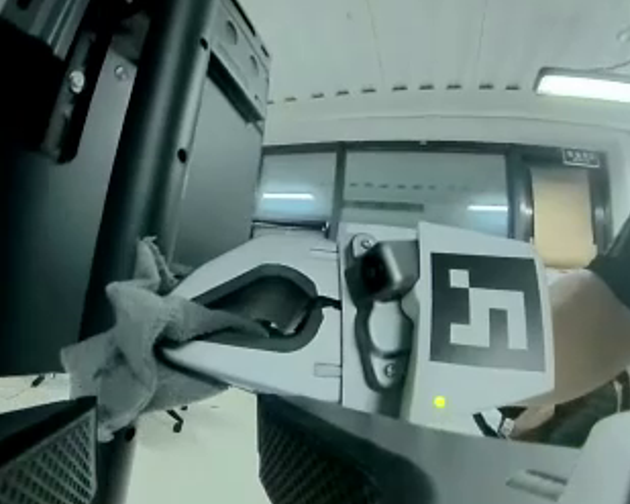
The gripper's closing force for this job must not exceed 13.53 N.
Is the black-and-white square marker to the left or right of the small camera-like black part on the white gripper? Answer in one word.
Right
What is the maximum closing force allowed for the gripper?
The maximum closing force allowed is 13.53 N.
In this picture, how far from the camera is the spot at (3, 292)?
about 0.135 metres
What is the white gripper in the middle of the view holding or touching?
A crumpled grey cloth
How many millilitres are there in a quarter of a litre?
250 millilitres
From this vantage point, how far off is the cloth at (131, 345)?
about 0.115 metres
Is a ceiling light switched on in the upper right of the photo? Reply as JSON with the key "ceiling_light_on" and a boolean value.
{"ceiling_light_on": true}
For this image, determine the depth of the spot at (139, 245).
about 0.154 metres
